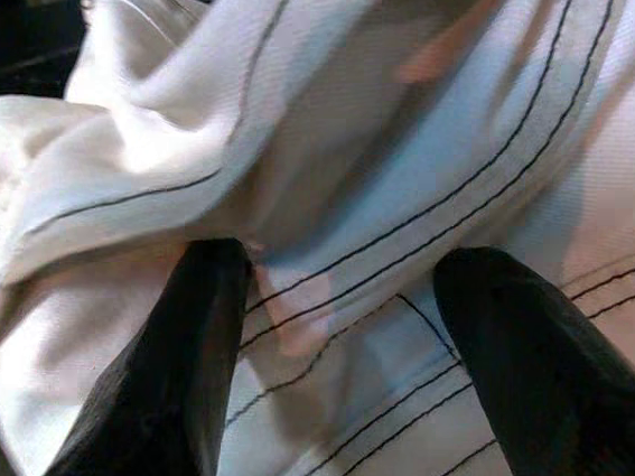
Estimate the camera's range to the spot at pixel 547,217. Report lengths in cm. A rough figure will do. Around 10 cm.
Estimate the camera's range to the spot at pixel 133,343. Report lengths in cm. A rough figure will do. Around 7 cm.
Estimate the camera's range to the spot at pixel 453,333. Report lengths in cm. A rough figure will do. Around 9 cm.
Estimate the camera's range to the spot at pixel 332,145. Report lengths in cm. A rough figure will do. Around 8 cm.
Estimate the camera's range to the spot at pixel 101,298. Report lengths in cm. A rough figure will do. Around 9 cm.
Estimate the camera's range to the spot at pixel 71,386. Report lengths in cm. A rough figure will do. Around 9 cm.
Check whether the distance from the camera to the spot at pixel 288,338 exceeds 20 cm. nope
